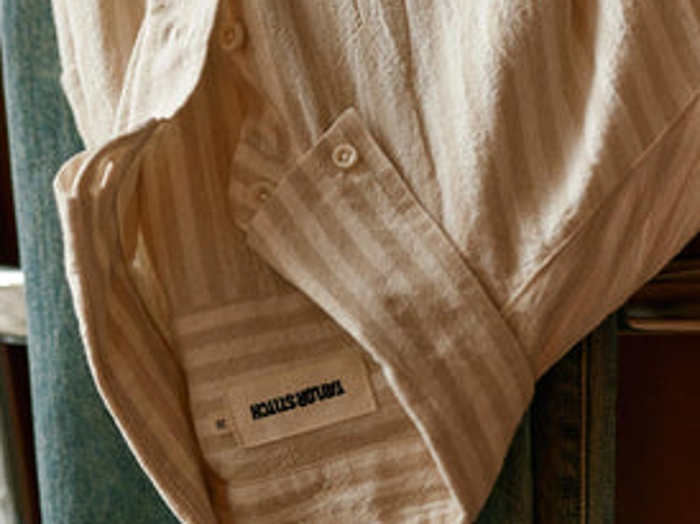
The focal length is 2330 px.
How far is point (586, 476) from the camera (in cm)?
91.3
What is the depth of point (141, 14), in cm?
89.0
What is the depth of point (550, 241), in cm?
86.2
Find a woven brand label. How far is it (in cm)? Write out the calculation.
Pixel: (300, 397)
Edge pixels: (231, 417), (369, 379)
Size in the image = √((369 - 231)² + (417 - 379)²) = 143 px
Actual size ≈ 5.5 cm
Distance from the camera = focal length × actual size / size in the image = 2330 × 5.5 / 143 = 89.6 cm
